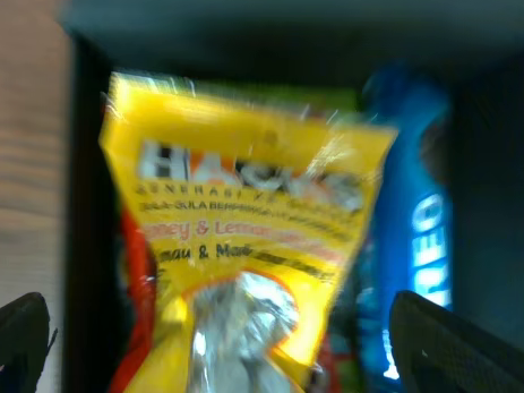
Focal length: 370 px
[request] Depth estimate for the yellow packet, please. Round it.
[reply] 15 centimeters
